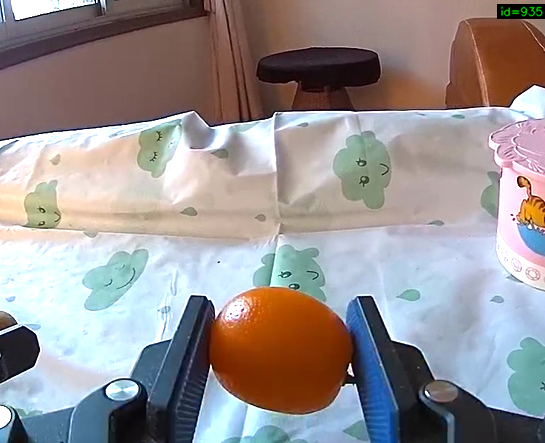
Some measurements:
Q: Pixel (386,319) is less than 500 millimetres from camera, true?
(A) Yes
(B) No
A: (A) Yes
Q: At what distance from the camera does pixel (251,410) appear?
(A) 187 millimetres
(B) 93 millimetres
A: (A) 187 millimetres
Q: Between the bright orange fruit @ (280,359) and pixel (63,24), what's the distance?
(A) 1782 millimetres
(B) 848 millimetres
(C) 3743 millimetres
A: (A) 1782 millimetres
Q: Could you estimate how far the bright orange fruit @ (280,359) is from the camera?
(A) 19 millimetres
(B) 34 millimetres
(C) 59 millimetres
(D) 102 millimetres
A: (D) 102 millimetres
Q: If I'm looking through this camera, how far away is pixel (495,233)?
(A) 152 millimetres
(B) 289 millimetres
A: (B) 289 millimetres
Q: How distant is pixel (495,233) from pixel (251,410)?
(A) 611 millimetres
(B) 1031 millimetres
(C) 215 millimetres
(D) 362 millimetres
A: (C) 215 millimetres
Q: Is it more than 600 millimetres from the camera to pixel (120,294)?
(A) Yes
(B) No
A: (B) No
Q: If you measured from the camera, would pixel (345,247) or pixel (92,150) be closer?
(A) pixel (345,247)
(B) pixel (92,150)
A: (A) pixel (345,247)
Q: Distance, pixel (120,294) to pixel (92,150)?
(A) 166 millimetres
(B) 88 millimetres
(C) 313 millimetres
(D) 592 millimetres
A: (A) 166 millimetres
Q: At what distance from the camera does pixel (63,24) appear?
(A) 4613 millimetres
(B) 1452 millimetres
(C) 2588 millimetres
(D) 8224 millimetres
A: (B) 1452 millimetres
